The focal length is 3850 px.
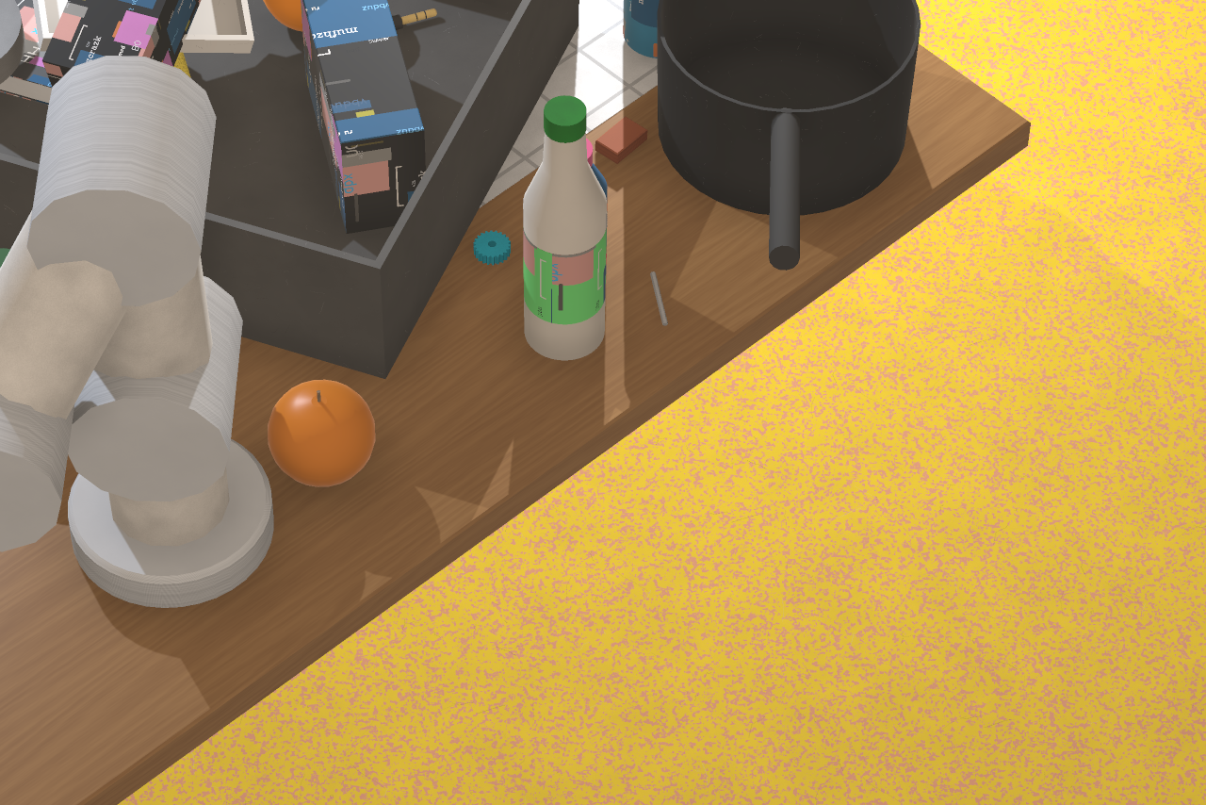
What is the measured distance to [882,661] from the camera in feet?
11.679

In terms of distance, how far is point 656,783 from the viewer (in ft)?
11.378

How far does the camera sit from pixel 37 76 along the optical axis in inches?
115.00

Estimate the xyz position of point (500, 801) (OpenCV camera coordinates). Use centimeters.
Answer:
(-9.2, 35.8, 345.4)

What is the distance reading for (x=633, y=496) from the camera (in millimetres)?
3684

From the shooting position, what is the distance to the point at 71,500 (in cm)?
270.9

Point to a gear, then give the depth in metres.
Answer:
(492, 247), 2.903 metres

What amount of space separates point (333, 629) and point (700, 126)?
498mm

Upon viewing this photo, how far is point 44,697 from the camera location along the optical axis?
2639mm

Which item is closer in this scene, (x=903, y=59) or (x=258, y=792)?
(x=903, y=59)

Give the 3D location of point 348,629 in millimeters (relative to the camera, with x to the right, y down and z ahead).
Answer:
(-179, 159, 2702)

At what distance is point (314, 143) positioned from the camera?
2979 millimetres

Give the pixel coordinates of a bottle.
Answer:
(564,240)

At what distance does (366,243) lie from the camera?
9.553ft

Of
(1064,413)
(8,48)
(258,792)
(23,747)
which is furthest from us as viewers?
(1064,413)

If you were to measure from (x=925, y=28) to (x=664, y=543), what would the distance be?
0.758m

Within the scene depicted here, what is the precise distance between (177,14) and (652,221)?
392 millimetres

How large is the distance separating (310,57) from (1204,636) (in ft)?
3.649

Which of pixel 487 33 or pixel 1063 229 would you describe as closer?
pixel 487 33
